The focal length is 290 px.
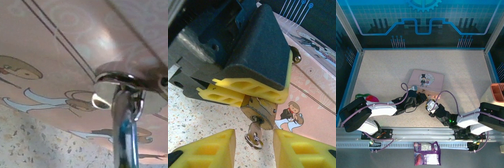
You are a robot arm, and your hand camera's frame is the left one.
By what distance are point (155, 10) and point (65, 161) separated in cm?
14.5

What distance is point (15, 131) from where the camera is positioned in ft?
0.51

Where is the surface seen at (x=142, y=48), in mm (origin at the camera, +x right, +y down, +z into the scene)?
(12, -8, 60)

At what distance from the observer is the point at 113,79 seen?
7.4cm

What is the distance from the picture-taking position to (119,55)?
2.56 inches

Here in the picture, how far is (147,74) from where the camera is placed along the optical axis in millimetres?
69

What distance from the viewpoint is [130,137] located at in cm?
7.0

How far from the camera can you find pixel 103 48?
0.211ft

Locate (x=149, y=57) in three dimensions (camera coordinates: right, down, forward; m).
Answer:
(0.015, -0.006, 0.062)

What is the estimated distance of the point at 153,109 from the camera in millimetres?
78

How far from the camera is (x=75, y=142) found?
0.19 m

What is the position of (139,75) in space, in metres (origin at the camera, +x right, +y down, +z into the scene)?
(0.014, -0.002, 0.071)

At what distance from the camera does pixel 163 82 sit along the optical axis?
6.7 centimetres

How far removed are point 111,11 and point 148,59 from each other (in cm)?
1.6

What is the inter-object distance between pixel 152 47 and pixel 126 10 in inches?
0.43
